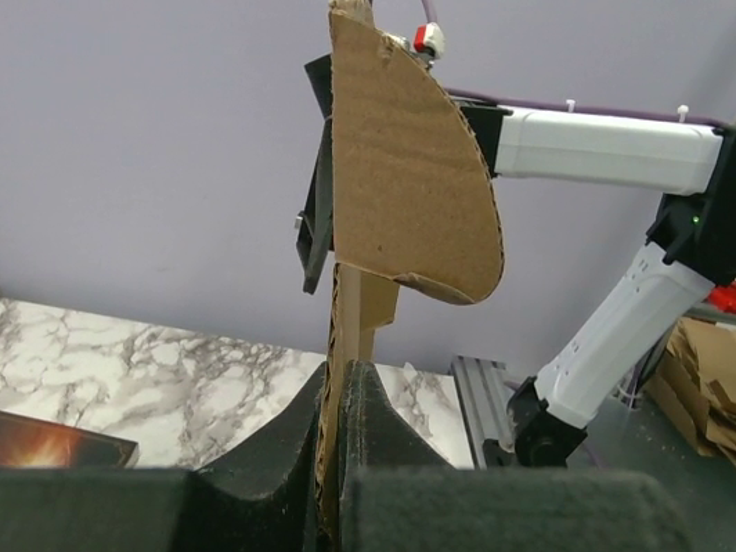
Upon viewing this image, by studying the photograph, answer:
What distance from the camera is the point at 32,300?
2.844 feet

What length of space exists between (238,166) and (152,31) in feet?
0.645

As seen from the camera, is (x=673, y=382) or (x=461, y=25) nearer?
(x=461, y=25)

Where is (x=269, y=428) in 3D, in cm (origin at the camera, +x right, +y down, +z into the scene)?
(-1.8, 2.7, 9.6)

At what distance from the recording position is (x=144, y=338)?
79.5 cm

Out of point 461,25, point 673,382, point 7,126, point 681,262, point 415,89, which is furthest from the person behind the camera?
point 673,382

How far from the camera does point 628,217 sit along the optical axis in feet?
2.619

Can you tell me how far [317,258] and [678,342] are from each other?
0.889m

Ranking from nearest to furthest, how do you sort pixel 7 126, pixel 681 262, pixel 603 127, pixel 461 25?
pixel 603 127 → pixel 681 262 → pixel 461 25 → pixel 7 126

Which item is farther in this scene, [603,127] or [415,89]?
[603,127]

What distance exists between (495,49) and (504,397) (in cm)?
49.6

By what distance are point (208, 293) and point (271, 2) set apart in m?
0.426

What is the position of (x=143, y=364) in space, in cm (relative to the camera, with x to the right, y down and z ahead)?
(-30.8, 12.1, 73.5)

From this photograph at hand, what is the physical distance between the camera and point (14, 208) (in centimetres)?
80.9

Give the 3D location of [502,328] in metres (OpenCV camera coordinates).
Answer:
(0.221, 0.087, 0.886)

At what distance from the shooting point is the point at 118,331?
0.797m

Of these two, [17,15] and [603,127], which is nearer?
[603,127]

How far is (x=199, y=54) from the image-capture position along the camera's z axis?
2.357 feet

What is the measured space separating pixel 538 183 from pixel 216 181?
0.460 metres

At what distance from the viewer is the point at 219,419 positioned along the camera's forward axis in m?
0.665

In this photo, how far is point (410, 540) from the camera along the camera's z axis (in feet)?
0.099

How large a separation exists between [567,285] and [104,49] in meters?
0.738

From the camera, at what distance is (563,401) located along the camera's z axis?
1.807 feet
